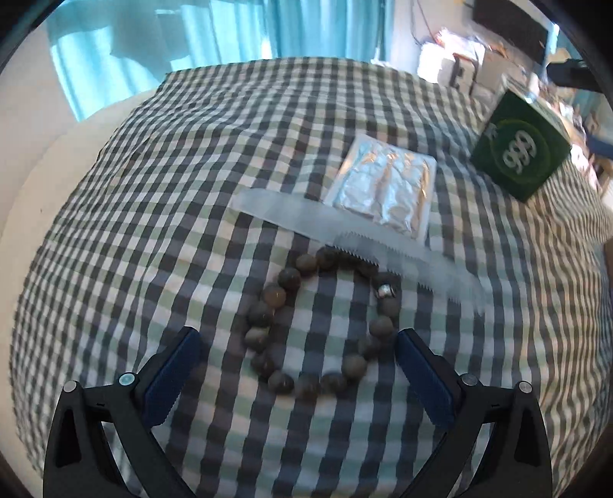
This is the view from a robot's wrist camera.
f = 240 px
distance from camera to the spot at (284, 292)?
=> The spot at (284, 292) has a depth from the camera of 5 inches.
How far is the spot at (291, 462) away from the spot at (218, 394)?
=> Between the spot at (291, 462) and the spot at (218, 394), the distance is 2 inches.
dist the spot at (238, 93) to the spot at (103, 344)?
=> Going straight from the spot at (238, 93) to the spot at (103, 344) covers 11 inches.
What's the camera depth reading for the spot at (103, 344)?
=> Along the camera's viewing axis, the spot at (103, 344) is 4 inches out.
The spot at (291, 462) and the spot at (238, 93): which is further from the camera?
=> Given the spot at (291, 462) and the spot at (238, 93), the farther one from the lens is the spot at (238, 93).
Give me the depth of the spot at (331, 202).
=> The distance between the camera and the spot at (331, 202) comes out to 6 inches.
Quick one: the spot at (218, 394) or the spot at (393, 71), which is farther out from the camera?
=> In this photo, of the spot at (393, 71) and the spot at (218, 394), the more distant one is the spot at (393, 71).
